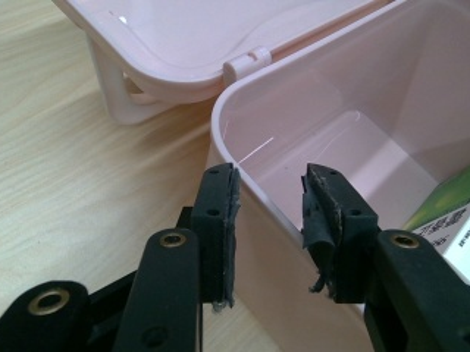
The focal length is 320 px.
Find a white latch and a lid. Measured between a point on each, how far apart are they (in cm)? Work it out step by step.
White latch: at (248, 62), depth ≈ 11.7 cm
Lid: at (171, 40), depth ≈ 16.8 cm
Gap across the image ≈ 5.0 cm
Depth gap = 16.8 − 11.7 = 5.1 cm
Distance = √(gap across the image² + depth gap²) = √(5.0² + 5.1²) = 7.1 cm
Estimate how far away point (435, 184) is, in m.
0.290
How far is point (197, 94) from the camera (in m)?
0.137
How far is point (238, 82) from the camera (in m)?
0.112
